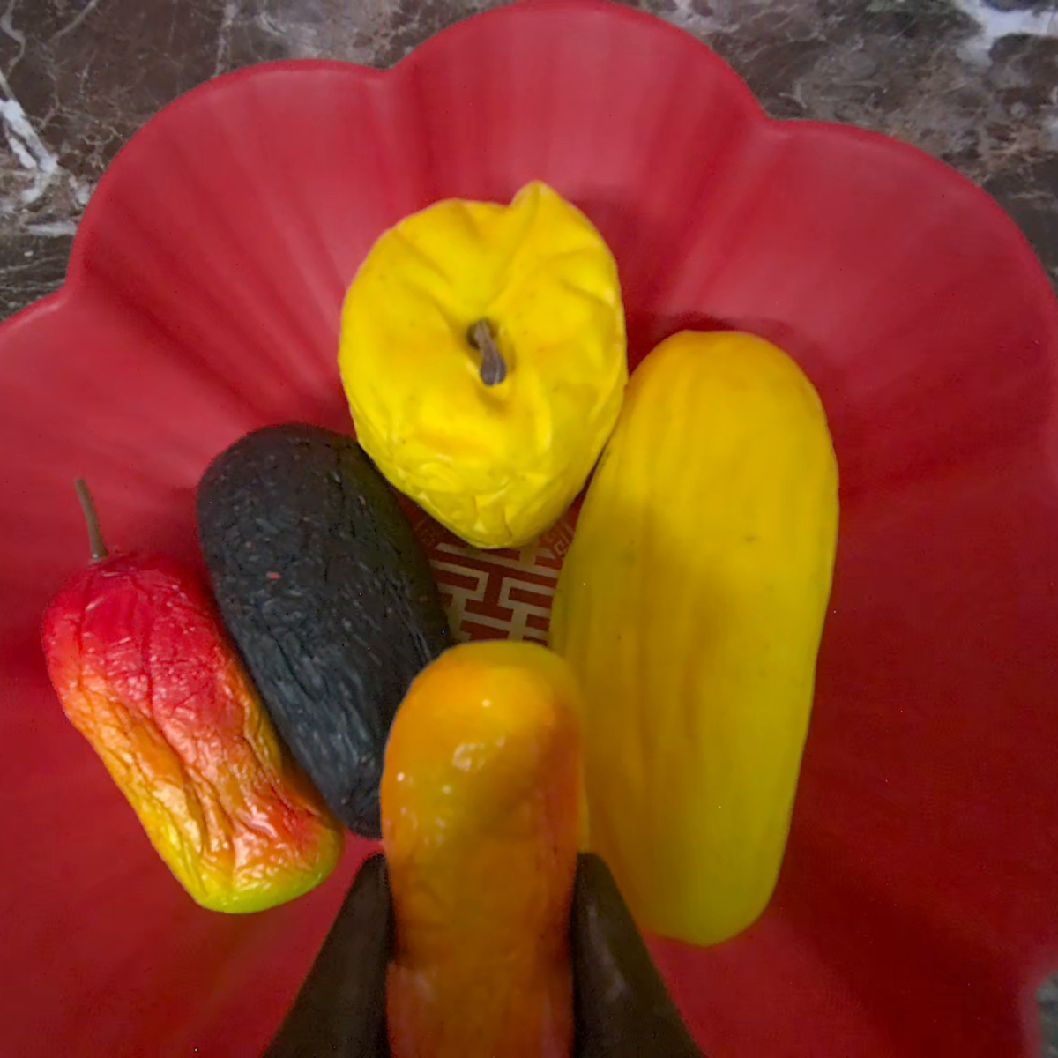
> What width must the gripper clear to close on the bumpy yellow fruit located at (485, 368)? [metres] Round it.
It measures about 0.05 m.
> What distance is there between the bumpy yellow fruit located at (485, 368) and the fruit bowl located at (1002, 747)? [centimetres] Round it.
About 12 cm apart.
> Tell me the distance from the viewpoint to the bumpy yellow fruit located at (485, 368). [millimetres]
Looks like 110 mm.
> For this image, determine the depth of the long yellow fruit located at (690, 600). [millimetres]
Somewhere near 114 mm.
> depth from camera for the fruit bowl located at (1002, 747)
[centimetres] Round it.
12 cm from the camera.
